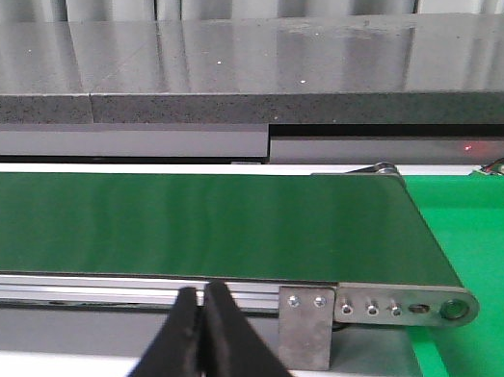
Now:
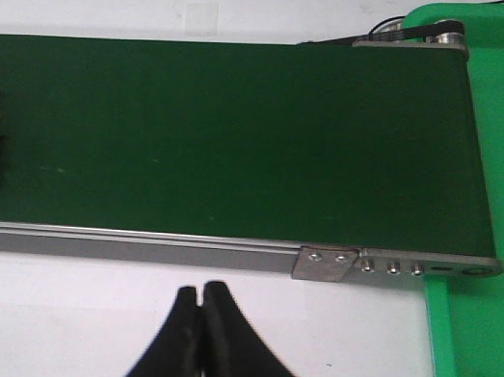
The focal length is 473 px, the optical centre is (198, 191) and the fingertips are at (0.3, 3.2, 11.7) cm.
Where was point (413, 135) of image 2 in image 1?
[368, 219]
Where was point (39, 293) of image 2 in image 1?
out of view
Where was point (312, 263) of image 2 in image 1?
[294, 323]
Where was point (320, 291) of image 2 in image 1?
out of view
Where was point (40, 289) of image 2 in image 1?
out of view
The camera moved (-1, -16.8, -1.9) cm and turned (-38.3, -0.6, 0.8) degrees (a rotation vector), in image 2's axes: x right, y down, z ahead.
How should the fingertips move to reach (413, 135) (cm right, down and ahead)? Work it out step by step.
Same point in image 1: (368, 219)
Lens distortion: small
With the camera's turn undone = (368, 219) rotated by (38.3, 0.6, -0.8) degrees = (410, -143)
Disparity in y = -143 - 135 = -278 px
Pixels from centre = -143 - 191 = -334 px
Depth = (focal length * move down - pixels from centre * move ahead) / disparity = (473 * (-16.8) - (-334) * (-1.9)) / (-278) = (-7946.4 - 634.6) / (-278) = -8581 / (-278) = 30.9 cm
Right of the camera ≈ 13.9 cm
Down from the camera ≈ -3.7 cm
Offset = (right, down, depth) - fingertips = (13.9, -3.7, 30.9) - (0.3, 3.2, 11.7) = (13.6, -6.9, 19.2) cm
Would closing now pinch that exact spot? no
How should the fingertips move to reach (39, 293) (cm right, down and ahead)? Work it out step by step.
Same point in image 1: out of view, so can't triangulate
Depth ≈ 34.9 cm
Right of the camera = (x - centre x) * depth / focal length = (39 - 198) * 34.9 / 473 = -11.7 cm
Down from the camera = (y - centre y) * depth / focal length = (293 - 191) * 34.9 / 473 = 7.5 cm
Offset = (right, down, depth) - fingertips = (-11.7, 7.5, 34.9) - (0.3, 3.2, 11.7) = (-12.0, 4.3, 23.2) cm
Would closing now pinch that exact spot? no
